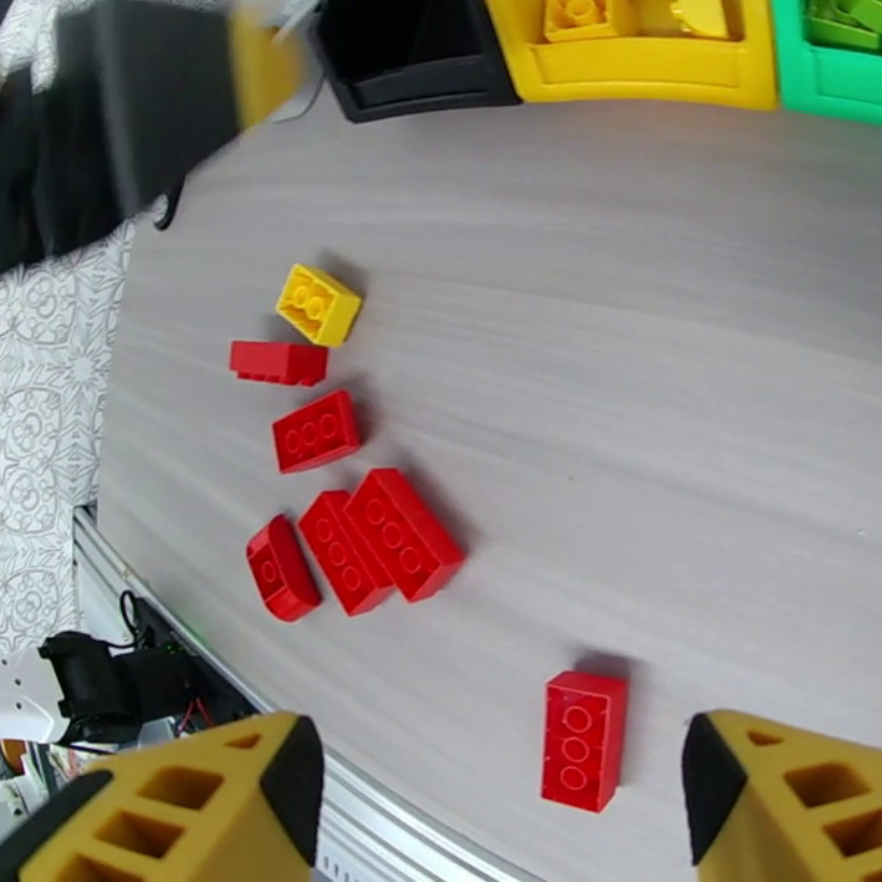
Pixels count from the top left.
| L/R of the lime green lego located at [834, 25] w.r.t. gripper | right |
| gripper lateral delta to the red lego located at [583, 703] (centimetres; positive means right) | +2.8 |
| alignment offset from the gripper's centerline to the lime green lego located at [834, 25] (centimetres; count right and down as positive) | [+13.0, -15.2] |
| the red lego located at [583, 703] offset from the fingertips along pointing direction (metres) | 0.113 |
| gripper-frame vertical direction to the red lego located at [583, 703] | down |
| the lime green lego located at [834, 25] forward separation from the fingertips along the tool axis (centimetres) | 18.2 |
